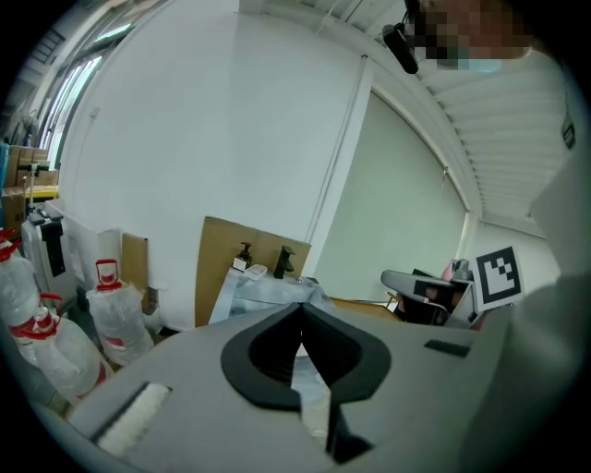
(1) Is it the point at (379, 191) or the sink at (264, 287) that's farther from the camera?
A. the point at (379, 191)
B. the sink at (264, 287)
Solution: A
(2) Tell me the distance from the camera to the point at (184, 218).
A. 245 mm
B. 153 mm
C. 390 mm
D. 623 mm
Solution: D
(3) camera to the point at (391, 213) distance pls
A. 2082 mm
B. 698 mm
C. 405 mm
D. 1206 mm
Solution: D
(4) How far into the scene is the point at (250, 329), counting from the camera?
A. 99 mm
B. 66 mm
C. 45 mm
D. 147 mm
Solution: B
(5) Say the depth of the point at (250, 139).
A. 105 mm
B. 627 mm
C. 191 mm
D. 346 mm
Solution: B
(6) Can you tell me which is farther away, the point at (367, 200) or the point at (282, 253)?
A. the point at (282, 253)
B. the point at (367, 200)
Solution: B
